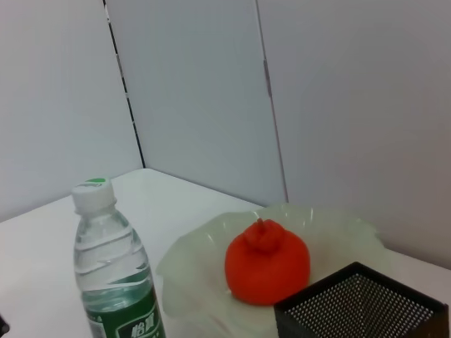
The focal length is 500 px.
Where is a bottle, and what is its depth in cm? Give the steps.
Pixel: (116, 272)
Edges: (74, 270), (146, 254)
Size in pixels = sqrt((146 - 74)**2 + (270 - 254)**2) = 74 px
Real size ~ 5.9 cm
Distance = focal length * real size / size in pixels = 500 * 5.9 / 74 = 39.9 cm
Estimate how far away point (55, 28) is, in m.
0.897
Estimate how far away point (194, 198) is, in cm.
80.9
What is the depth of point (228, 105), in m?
0.728
